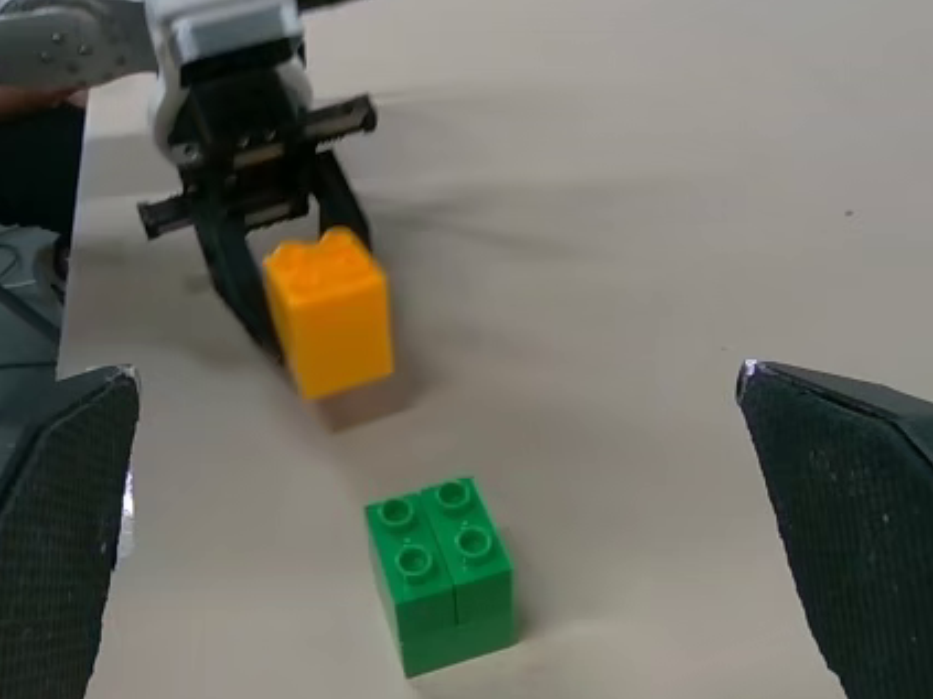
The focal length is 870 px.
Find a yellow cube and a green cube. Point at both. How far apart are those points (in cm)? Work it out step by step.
Yellow cube: at (327, 289), depth ≈ 25.4 cm
Green cube: at (409, 567), depth ≈ 20.7 cm
Offset in the image plane ≈ 7.0 cm
Depth offset = 25.4 − 20.7 = 4.7 cm
Distance = √(offset in the image plane² + depth offset²) = √(7.0² + 4.7²) = 8.4 cm
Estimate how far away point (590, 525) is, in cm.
25.1
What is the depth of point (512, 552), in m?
0.247
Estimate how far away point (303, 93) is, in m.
0.304
